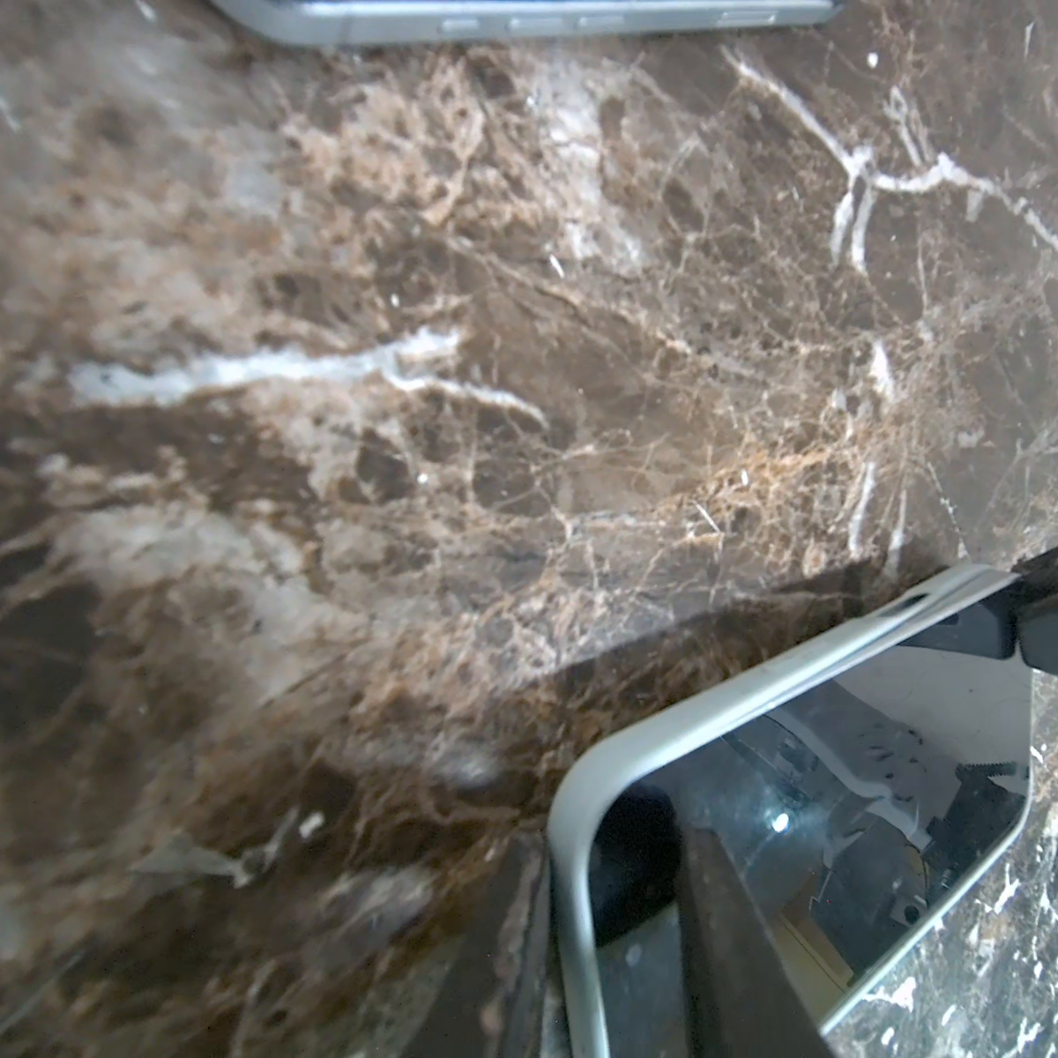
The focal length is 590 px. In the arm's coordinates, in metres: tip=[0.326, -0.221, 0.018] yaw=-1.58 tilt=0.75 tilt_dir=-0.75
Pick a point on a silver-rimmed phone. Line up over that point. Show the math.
Silver-rimmed phone: pixel (846, 762)
Where the gripper would land: (595, 862)
Error right in the image ≈ 0.071 m
Error up in the image ≈ 0.003 m
Image right, in the arm's axes = (cos(yaw), sin(yaw)) = (cos(-1.58), sin(-1.58)) = (-0.009, -1.000)
Image up, in the arm's axes = (-sin(yaw), cos(yaw)) = (1.000, -0.009)
Move = error right · image right + error up · image up = 0.071 · (-0.009, -1.000) + 0.003 · (1.000, -0.009) = (0.002, -0.071) m
Target = tip + move = (0.326, -0.221) + (0.002, -0.071) = (0.328, -0.292) m
Distance to move = √(0.002² + (-0.071)²) = 0.071 m
Already lined up (within 0.02 m)? 0.071 ≥ 0.02, so no
